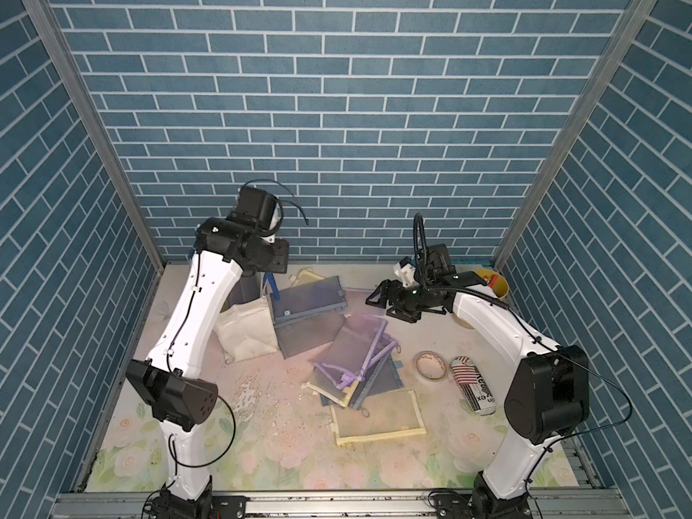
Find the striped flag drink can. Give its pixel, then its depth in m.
(468, 377), 0.927 m
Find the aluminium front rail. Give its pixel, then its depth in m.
(97, 518), 0.759 m
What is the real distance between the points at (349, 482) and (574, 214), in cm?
87.0
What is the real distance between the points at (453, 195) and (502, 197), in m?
0.153
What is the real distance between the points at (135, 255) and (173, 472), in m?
0.743
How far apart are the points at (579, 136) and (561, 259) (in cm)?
31.1
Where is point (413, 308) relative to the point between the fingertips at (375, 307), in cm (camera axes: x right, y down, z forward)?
6.7, -0.3, -10.7
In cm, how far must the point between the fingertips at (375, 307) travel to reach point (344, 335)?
16.8
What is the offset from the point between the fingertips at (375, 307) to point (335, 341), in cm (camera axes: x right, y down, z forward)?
-9.7, 9.8, 10.5
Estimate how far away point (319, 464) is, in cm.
82.0
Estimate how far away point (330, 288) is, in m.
1.159
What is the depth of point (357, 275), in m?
1.233
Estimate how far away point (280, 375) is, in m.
0.964
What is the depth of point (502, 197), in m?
1.074
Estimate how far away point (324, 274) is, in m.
1.185
